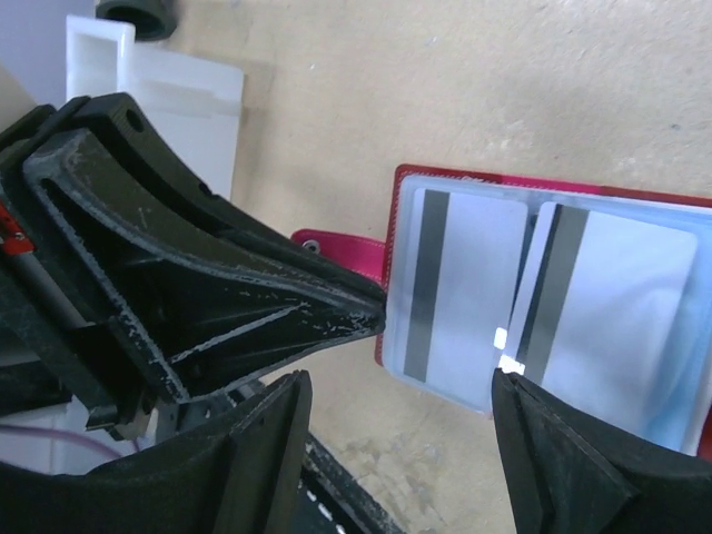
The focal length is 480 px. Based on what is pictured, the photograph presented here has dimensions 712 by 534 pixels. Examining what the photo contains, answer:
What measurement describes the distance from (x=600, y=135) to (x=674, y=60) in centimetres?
3.2

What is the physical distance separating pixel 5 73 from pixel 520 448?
18.5cm

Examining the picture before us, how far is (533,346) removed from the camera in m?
0.177

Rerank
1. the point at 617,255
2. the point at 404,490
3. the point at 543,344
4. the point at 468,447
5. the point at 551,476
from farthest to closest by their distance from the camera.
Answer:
the point at 404,490
the point at 468,447
the point at 543,344
the point at 617,255
the point at 551,476

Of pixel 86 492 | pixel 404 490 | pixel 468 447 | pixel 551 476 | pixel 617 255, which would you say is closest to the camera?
pixel 86 492

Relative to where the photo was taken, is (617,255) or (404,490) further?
(404,490)

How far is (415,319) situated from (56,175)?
14.4cm

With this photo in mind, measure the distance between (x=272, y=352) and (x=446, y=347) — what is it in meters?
0.074

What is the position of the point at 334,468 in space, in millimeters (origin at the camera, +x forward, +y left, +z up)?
(298, 13, -124)

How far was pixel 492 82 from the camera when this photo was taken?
20.0 centimetres

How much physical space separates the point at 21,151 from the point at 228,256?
0.061 meters

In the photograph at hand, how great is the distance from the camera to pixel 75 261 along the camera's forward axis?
5.72 inches

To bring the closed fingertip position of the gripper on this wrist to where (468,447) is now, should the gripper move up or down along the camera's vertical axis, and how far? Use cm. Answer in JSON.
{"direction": "down", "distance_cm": 4.7}

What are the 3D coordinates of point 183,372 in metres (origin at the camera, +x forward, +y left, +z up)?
(0.181, 0.062, -0.038)

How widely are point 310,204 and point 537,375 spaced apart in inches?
6.84

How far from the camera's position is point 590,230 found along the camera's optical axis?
16.0cm

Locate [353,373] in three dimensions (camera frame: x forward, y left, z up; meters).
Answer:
(0.279, 0.001, -0.061)

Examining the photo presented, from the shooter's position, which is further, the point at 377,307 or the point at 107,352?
the point at 377,307

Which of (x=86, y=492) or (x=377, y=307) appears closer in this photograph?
(x=86, y=492)

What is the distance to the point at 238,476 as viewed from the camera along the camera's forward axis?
0.272 ft

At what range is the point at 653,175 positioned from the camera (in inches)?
6.08

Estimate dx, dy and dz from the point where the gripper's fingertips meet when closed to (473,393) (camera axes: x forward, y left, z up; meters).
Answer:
(0.056, -0.037, -0.016)

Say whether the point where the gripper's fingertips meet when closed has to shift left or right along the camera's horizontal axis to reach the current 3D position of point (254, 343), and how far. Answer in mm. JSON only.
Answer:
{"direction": "left", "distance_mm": 52}

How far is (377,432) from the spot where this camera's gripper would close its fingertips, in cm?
13.3

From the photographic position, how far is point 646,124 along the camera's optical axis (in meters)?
0.155

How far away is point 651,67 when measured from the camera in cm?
15.3

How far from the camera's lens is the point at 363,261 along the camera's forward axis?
26.3cm
